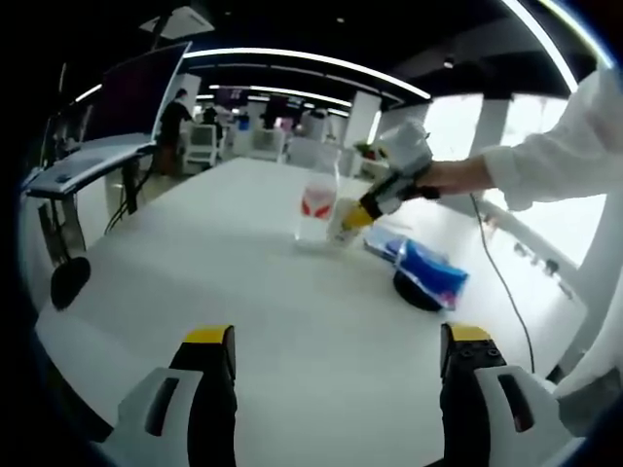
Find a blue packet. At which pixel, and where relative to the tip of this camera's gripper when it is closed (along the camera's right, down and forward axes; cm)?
[430,270], offset (16.6, 0.1, 18.7)

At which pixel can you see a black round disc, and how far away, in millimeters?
(412,292), 311 millimeters

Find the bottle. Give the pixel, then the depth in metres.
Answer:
(316, 202), 0.320 metres

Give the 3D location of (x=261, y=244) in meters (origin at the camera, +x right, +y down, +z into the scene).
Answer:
(-0.119, 0.009, 0.338)

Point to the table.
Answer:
(195,282)

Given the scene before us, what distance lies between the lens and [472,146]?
2423 millimetres

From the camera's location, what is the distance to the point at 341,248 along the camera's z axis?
396 millimetres

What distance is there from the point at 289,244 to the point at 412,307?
0.23m

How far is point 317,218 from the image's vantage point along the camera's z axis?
33.2cm

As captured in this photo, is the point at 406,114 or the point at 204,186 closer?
the point at 204,186

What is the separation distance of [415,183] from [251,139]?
2.55m

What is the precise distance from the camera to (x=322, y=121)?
7.831 feet

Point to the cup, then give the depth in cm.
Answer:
(343, 224), 34.8 cm

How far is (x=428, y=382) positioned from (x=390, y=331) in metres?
0.09

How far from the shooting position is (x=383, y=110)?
5215mm

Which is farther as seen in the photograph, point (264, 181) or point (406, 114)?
point (406, 114)

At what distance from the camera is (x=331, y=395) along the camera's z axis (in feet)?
0.49

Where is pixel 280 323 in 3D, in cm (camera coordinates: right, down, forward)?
(-5.7, 9.4, 21.3)

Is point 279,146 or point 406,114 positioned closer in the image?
point 279,146

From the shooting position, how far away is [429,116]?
138.03 inches

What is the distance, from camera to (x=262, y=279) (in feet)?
0.87

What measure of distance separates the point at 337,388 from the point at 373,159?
3556 millimetres
